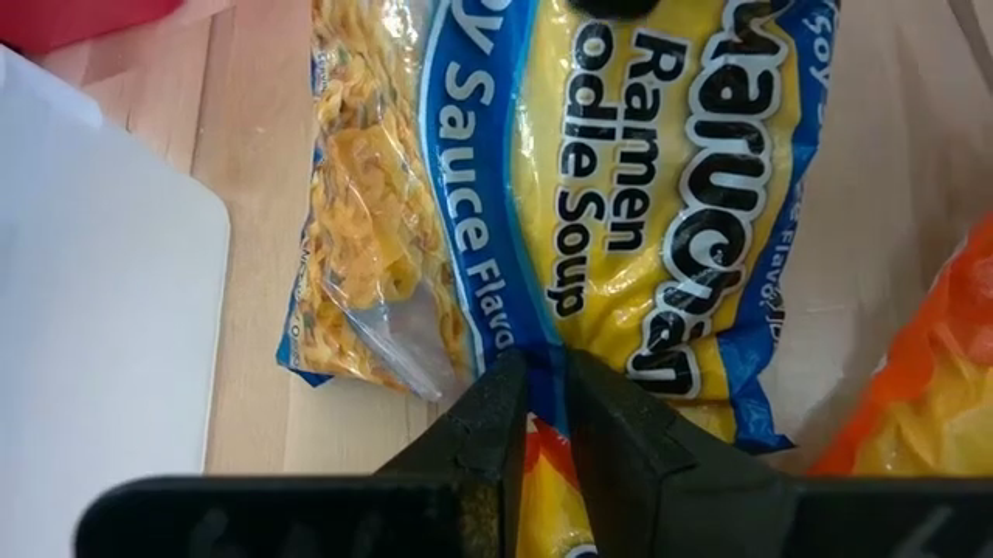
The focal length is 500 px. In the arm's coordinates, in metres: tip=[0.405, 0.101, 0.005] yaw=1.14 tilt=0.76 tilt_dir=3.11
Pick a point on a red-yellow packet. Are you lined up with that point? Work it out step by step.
Red-yellow packet: at (916, 433)
Spot straight below the gripper: (547, 371)
Offset right in the picture ~ 0.059 m
Offset up in the picture ~ -0.014 m
Picture right, in the arm's axes = (cos(yaw), sin(yaw)) = (cos(1.14), sin(1.14)) = (0.418, 0.909)
Picture up, in the arm's axes = (-sin(yaw), cos(yaw)) = (-0.909, 0.418)
Move = offset right * picture right + offset up * picture up = 0.059 * (0.418, 0.909) + (-0.014) * (-0.909, 0.418) = (0.037, 0.048) m
Goal = tip + move = (0.405, 0.101) + (0.037, 0.048) = (0.442, 0.149) m
Length of the move = sqrt(0.037**2 + 0.048**2) = 0.061 m
Lined up (within 0.02 m)? 0.061 >= 0.02, so no
